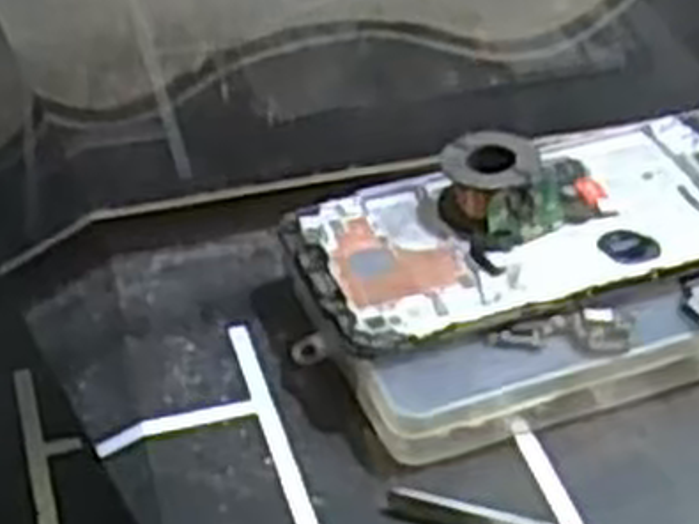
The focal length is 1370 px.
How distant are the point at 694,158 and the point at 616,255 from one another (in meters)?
0.059

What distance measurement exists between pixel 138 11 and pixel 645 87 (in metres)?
0.193

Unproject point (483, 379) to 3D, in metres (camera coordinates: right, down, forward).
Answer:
(0.039, 0.034, 0.400)

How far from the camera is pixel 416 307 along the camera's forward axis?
408 mm

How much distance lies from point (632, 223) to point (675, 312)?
3.5 cm

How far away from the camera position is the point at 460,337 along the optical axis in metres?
0.405

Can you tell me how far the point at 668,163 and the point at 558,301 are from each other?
0.262ft

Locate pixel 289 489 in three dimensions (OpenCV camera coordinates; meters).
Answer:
(-0.017, 0.065, 0.392)

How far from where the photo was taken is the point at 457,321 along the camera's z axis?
40.5 cm

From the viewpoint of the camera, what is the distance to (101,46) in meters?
0.434

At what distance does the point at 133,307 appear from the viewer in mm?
456

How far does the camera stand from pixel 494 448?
1.342 feet

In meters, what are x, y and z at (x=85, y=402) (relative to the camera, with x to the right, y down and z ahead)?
(-0.082, 0.043, 0.419)

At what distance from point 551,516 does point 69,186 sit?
0.772ft

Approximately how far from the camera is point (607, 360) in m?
0.402

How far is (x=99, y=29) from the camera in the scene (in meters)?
0.431

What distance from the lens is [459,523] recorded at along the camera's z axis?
381 millimetres

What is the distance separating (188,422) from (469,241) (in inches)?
4.05
